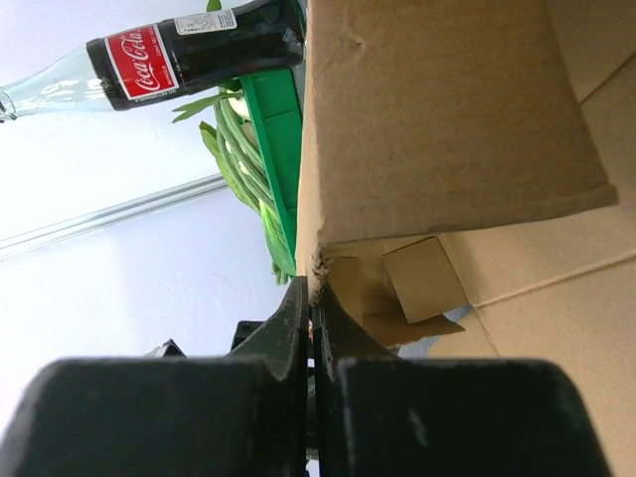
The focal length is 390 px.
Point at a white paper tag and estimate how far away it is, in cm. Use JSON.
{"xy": [220, 20], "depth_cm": 33.5}
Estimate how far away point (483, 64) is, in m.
0.086
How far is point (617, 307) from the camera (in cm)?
13.3
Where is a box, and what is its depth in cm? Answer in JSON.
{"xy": [447, 128], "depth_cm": 8.3}
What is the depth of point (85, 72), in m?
0.319
